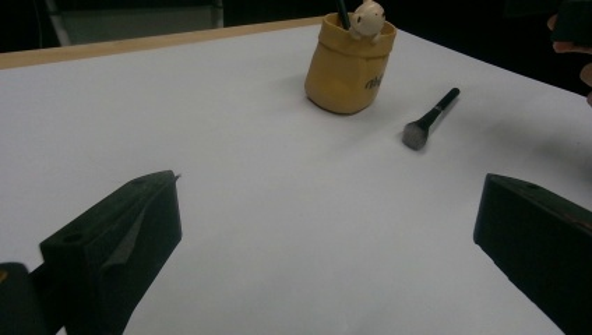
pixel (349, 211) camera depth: 212 mm
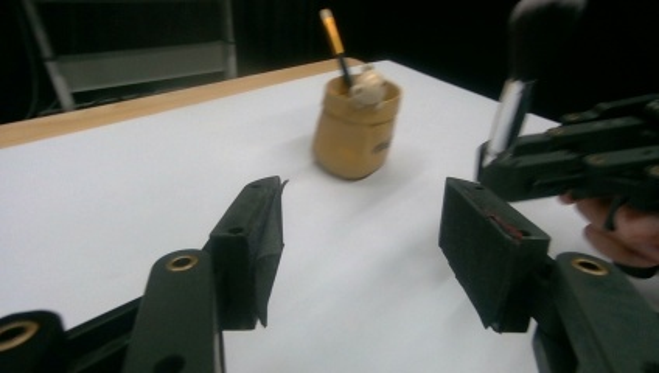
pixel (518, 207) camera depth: 325 mm
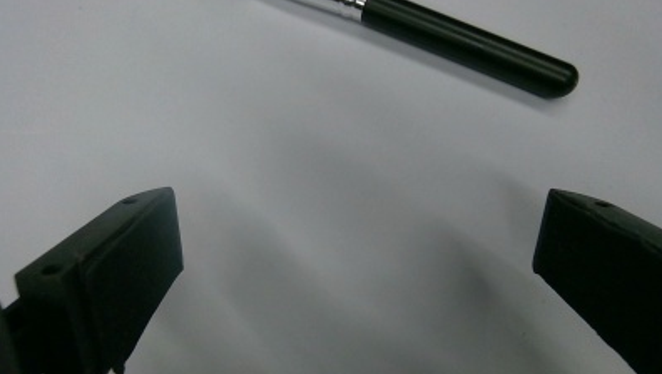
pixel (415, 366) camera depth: 106 mm
